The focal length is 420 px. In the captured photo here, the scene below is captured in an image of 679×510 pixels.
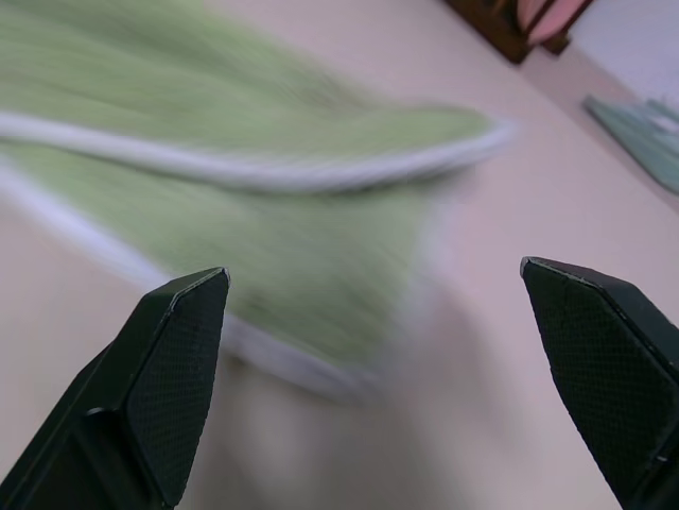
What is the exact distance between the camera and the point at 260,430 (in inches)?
4.60

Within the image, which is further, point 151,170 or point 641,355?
point 151,170

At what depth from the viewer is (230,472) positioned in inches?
4.24

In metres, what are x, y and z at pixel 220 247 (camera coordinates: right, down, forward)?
(-0.039, -0.003, 0.141)

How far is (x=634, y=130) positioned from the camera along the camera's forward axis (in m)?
0.390

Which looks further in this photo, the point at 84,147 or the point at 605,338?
the point at 84,147

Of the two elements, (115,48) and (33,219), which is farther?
(115,48)

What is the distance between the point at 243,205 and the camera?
0.155 metres

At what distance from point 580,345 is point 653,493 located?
0.025 m

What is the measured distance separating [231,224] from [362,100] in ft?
0.429

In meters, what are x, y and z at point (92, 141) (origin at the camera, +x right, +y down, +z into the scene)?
(-0.086, -0.040, 0.148)

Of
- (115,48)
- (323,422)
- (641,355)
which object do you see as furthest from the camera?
(115,48)

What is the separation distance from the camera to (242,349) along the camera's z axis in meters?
0.125

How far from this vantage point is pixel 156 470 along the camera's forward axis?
2.49 inches

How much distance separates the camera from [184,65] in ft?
0.634

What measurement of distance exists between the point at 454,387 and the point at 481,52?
35.5cm

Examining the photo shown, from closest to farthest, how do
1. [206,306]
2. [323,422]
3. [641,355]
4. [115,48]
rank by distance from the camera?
1. [641,355]
2. [206,306]
3. [323,422]
4. [115,48]

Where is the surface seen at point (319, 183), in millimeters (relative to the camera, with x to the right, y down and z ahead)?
(-6, -28, 165)

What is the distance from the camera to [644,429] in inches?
2.48

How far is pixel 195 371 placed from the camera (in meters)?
0.080

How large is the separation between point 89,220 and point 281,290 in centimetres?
6.5

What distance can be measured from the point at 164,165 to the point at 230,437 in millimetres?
97

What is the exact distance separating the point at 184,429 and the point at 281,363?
0.182ft
